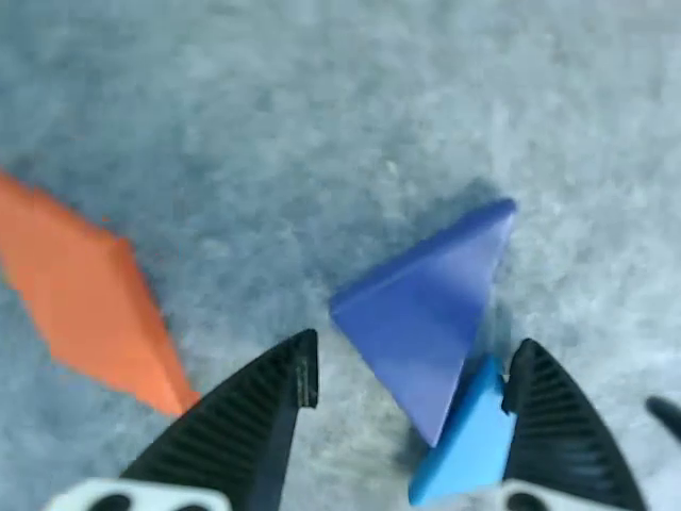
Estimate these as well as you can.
[request] Range to the point at column 19, row 76?
a: 4.6 centimeters
b: 3.0 centimeters
c: 10.6 centimeters
d: 6.9 centimeters
[reply] c: 10.6 centimeters
[request] Range to the point at column 621, row 94?
a: 2.8 centimeters
b: 1.5 centimeters
c: 5.3 centimeters
d: 10.2 centimeters
[reply] d: 10.2 centimeters
[request] Range to the point at column 97, row 230?
a: 3.8 centimeters
b: 2.2 centimeters
c: 6.5 centimeters
d: 11.2 centimeters
[reply] d: 11.2 centimeters
[request] Range to the point at column 262, row 177?
a: 11.1 centimeters
b: 22.8 centimeters
[reply] a: 11.1 centimeters
[request] Range to the point at column 467, row 408?
a: 11.9 centimeters
b: 17.7 centimeters
[reply] a: 11.9 centimeters
[request] Range to the point at column 247, row 250?
a: 23.2 centimeters
b: 45.9 centimeters
c: 11.7 centimeters
[reply] c: 11.7 centimeters
[request] please estimate depth for the point at column 29, row 376
a: 13.1 centimeters
b: 26.4 centimeters
c: 52.9 centimeters
d: 6.6 centimeters
[reply] a: 13.1 centimeters
[request] Estimate how far the point at column 97, row 230 lies from the point at column 621, row 94 in the physical scene.
a: 12.0 centimeters
b: 20.7 centimeters
[reply] a: 12.0 centimeters
